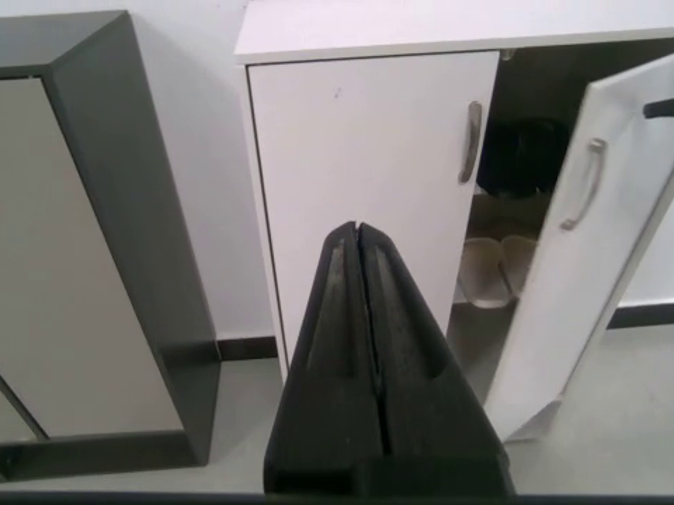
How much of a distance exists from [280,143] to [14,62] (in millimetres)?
290

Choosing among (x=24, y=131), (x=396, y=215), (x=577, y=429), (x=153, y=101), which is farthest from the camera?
(x=577, y=429)

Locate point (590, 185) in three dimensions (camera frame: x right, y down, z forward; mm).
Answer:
(288, -76, 549)

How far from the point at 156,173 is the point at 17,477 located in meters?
0.759

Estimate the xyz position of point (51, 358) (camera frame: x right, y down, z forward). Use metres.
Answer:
(-0.468, 0.173, 0.744)

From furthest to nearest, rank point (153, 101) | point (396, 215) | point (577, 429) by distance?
point (577, 429) → point (153, 101) → point (396, 215)

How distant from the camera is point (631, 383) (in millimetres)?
1151

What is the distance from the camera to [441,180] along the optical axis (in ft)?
1.963

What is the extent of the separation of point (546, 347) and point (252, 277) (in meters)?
0.628

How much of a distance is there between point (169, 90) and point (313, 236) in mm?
402

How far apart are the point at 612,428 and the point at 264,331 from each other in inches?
32.91

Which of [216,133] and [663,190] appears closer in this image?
[663,190]

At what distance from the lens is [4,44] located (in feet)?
1.832

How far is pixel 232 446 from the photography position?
1053 millimetres

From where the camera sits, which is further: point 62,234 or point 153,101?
point 153,101

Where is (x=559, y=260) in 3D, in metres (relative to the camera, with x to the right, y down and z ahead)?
(0.284, 0.010, 0.615)

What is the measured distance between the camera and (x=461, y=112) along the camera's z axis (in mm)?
543

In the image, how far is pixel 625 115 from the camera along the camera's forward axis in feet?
1.670

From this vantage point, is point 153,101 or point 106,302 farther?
point 153,101

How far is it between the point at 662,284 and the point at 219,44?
1.242 m

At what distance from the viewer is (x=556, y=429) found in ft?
3.503

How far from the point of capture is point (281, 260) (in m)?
0.657

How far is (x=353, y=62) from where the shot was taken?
1.624 feet
